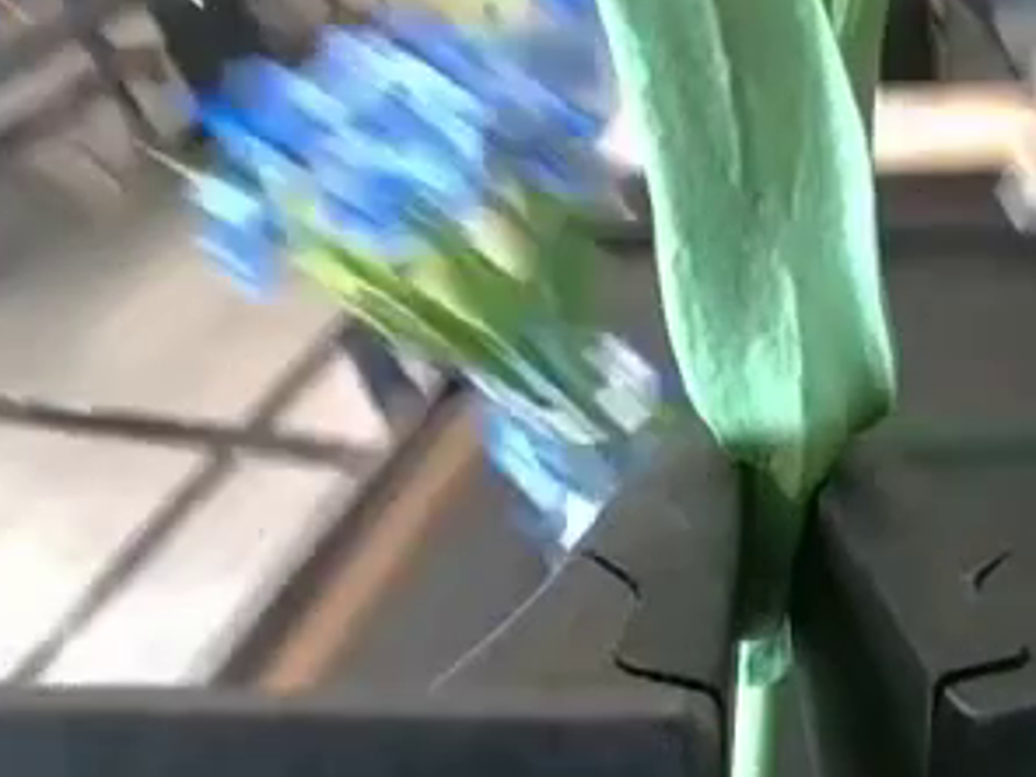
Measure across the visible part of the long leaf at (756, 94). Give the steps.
Real size ≈ 1.6 cm
Opposite edges: (642, 123), (846, 73)
Apparent size = √((846 − 642)² + (123 − 73)²) = 210 px
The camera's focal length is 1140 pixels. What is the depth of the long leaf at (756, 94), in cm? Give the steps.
Distance = focal length × real size ÷ apparent size = 1140 × 1.6 ÷ 210 = 8.7 cm
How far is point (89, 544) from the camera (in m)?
2.20
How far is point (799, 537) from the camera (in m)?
0.09
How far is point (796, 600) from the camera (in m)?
0.09
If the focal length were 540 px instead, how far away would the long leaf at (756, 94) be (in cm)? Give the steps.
Distance = focal length × real size ÷ apparent size = 540 × 1.6 ÷ 210 = 4.1 cm
